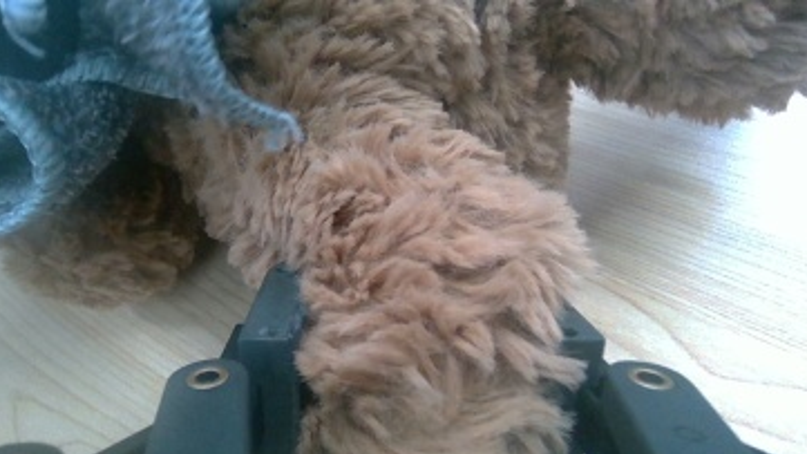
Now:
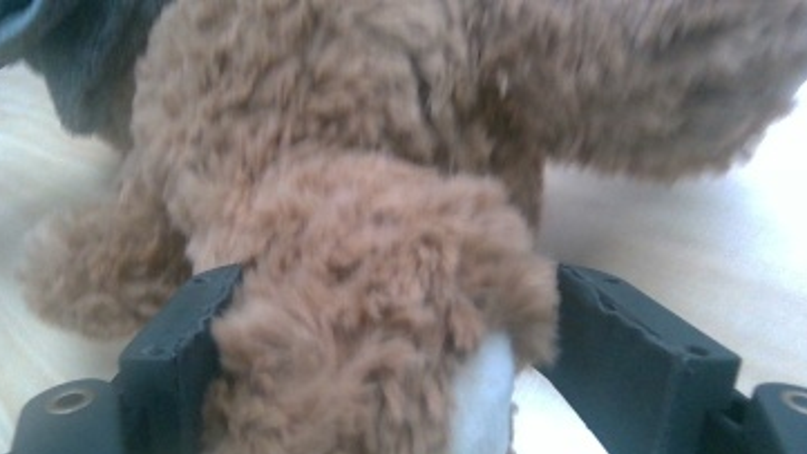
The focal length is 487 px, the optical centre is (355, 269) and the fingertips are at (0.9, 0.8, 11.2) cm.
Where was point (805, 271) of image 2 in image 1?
out of view
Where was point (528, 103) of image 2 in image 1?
[595, 21]
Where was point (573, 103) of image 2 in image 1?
[649, 19]
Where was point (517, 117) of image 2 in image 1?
[576, 39]
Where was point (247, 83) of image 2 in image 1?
out of view
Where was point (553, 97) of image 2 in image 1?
[626, 12]
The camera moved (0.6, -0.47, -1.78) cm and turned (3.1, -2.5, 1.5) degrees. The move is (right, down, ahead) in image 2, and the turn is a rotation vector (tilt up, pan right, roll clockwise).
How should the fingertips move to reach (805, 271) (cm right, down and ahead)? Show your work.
Same point in image 1: out of view, so can't triangulate
Estimated depth ≈ 15.8 cm
Right of the camera ≈ 14.8 cm
Down from the camera ≈ 0.1 cm
From the fingertips = (right, down, depth) − fingertips = (14.8, 0.1, 15.8) − (0.9, 0.8, 11.2) = (13.9, -0.7, 4.6) cm
Is that point where the fingertips would close? no
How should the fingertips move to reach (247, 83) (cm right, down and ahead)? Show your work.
Same point in image 1: out of view, so can't triangulate
Estimated depth ≈ 10.2 cm
Right of the camera = (x − centre x) × depth / focal length = (247 − 355) × 10.2 / 487 = -2.3 cm
Down from the camera = (y − centre y) × depth / focal length = (83 − 269) × 10.2 / 487 = -3.9 cm
From the fingertips = (right, down, depth) − fingertips = (-2.3, -3.9, 10.2) − (0.9, 0.8, 11.2) = (-3.2, -4.7, -1.0) cm
Is that point where the fingertips would close? no
